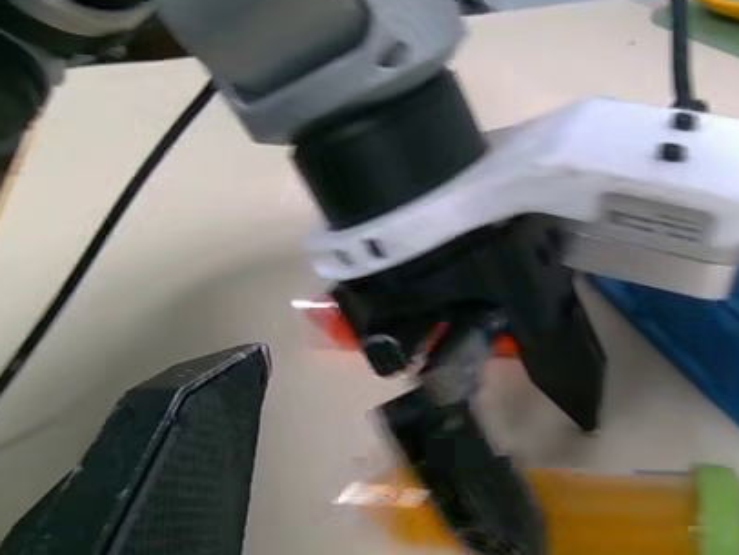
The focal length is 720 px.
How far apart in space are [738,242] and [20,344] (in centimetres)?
29.0

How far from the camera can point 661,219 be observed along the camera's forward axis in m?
0.142

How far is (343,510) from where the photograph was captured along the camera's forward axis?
231mm

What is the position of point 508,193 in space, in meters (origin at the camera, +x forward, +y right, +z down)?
(0.154, 0.030, -0.018)

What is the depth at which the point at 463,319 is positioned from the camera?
189 millimetres

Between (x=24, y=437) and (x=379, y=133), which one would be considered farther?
(x=24, y=437)

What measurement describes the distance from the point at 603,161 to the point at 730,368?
0.132 m

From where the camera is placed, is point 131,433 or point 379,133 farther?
point 379,133

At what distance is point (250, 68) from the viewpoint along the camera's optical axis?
0.167 metres

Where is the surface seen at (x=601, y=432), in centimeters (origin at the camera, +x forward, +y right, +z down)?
(24.9, 8.3, 5.5)

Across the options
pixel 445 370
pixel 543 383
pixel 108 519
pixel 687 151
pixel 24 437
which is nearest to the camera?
pixel 108 519

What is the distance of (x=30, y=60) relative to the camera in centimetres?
23.3

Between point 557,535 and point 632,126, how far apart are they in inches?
4.41

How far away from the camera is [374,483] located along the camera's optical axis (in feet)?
0.784

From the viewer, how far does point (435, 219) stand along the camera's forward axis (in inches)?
6.49

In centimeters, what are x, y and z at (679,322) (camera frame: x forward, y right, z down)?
(26.2, 11.7, 1.7)

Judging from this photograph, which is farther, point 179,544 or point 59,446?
point 59,446

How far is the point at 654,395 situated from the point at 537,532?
0.100 meters

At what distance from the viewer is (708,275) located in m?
0.147

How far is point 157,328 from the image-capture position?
33.0cm

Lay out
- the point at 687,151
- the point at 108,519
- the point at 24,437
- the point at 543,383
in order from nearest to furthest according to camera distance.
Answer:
1. the point at 108,519
2. the point at 687,151
3. the point at 543,383
4. the point at 24,437

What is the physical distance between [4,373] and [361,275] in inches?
7.52

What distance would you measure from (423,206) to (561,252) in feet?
0.131
